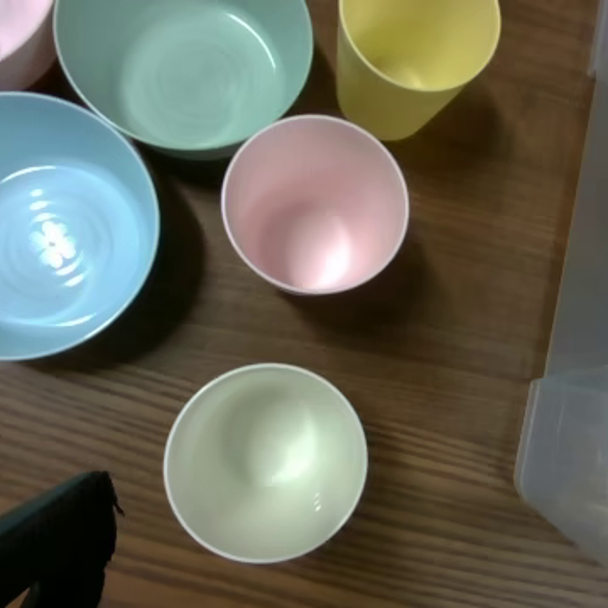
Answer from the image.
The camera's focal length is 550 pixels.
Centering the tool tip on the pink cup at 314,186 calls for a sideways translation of 3.5 centimetres left.
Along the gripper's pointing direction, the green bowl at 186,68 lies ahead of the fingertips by 26.0 centimetres.
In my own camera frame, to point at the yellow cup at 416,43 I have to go up.
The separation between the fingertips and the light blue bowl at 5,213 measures 27.1 centimetres.
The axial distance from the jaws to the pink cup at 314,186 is 21.4 centimetres.
